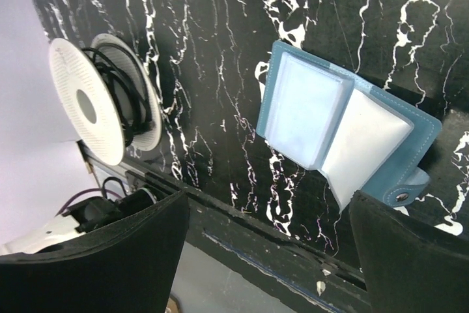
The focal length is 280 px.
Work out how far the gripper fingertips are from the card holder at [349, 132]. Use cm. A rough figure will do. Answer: 12 centimeters
